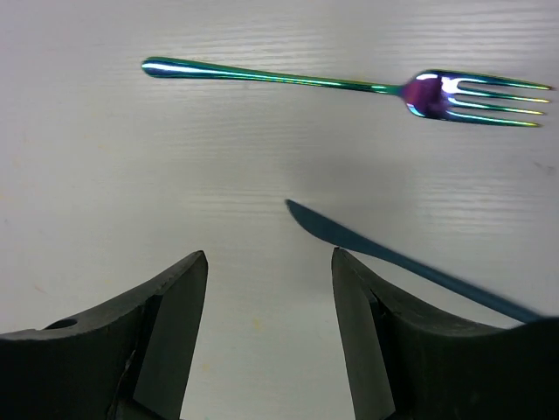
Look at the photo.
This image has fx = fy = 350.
- If a bug swapped left and right in a detector, which object would it wrongly call the right one, the knife at 320,227 or the fork at 433,94?
= the knife
- If the gripper shifted slightly left, as seen from its camera, would its distance to the fork at 433,94 become smaller or larger?
= larger
- Moving your eyes upward from the bottom of the picture, which do you hit first: the fork at 433,94 or the knife at 320,227?
= the knife
